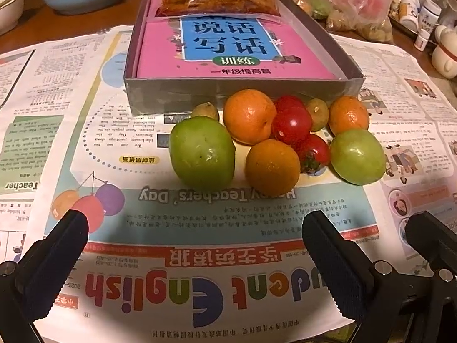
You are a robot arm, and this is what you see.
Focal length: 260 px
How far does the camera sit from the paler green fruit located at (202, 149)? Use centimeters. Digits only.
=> 15.7
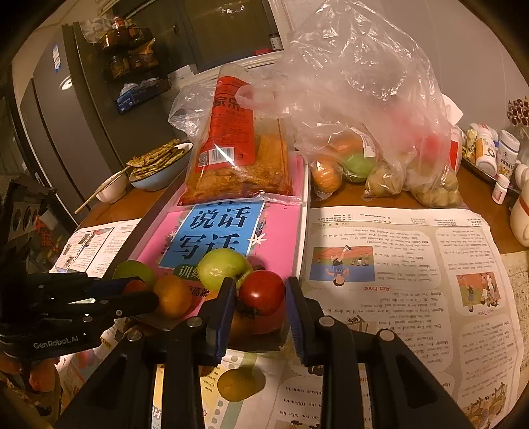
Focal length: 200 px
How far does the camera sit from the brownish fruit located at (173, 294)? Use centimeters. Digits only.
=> 15.3
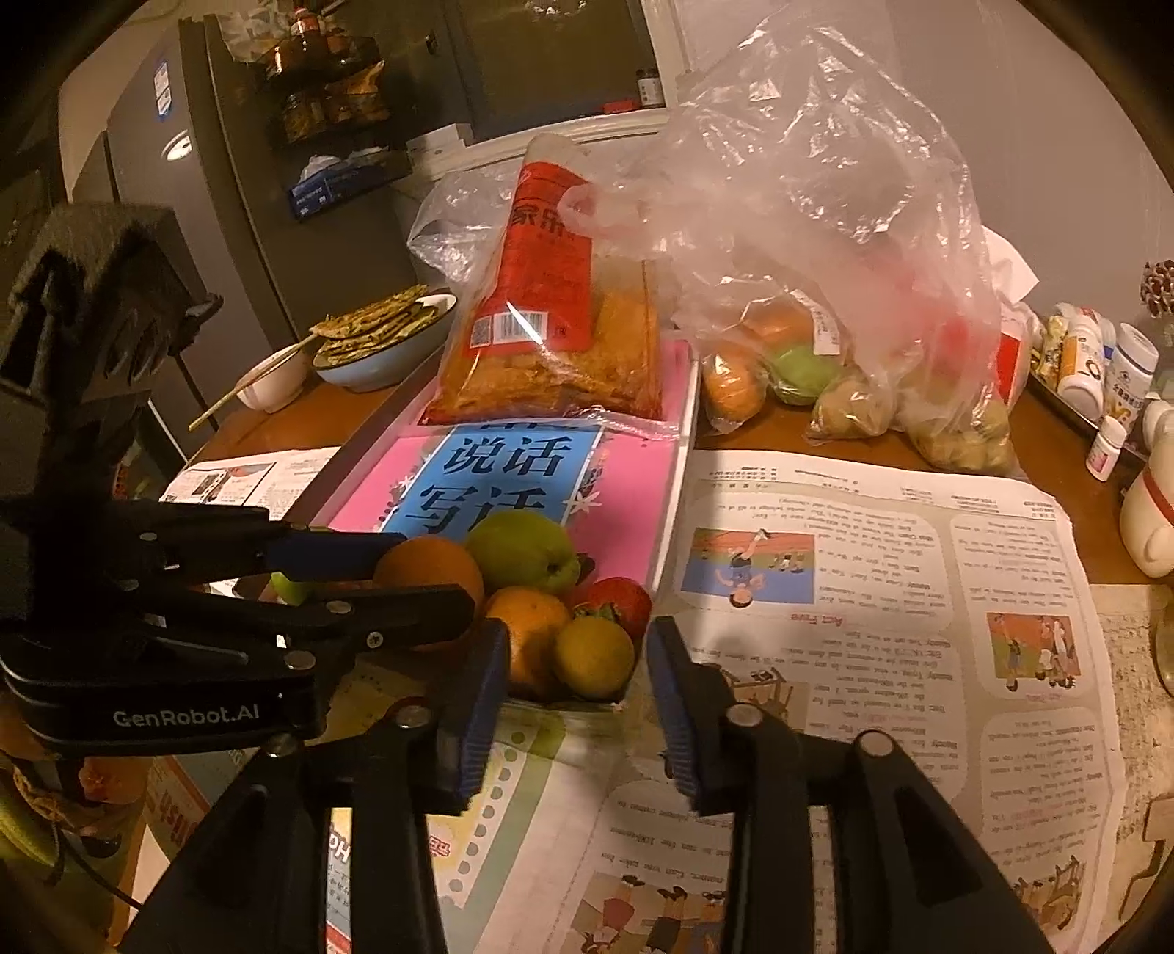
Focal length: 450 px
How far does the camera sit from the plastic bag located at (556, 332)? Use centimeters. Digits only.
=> 26.4
